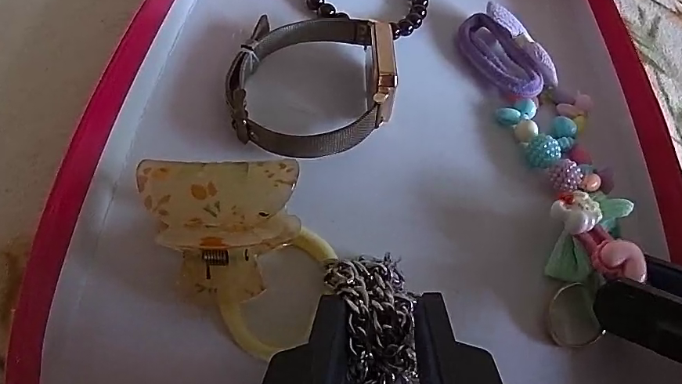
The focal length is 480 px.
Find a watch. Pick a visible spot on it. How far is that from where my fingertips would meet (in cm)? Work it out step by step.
Where the fingertips would meet: at (378, 312), depth: about 13.1 cm
Watch: at (373, 37), depth: about 16.7 cm
Ahead = object depth - fingertip depth = 16.7 - 13.1 = 3.6 cm
Right of the fingertips: about -0.2 cm
Down from the fingertips: about -8.8 cm
Distance = sqrt(ahead^2 + right^2 + down^2) = sqrt(3.6^2 + (-0.2)^2 + (-8.8)^2) = 9.5 cm
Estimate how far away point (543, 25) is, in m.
0.245
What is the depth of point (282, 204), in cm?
11.4
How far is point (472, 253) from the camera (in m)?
0.159
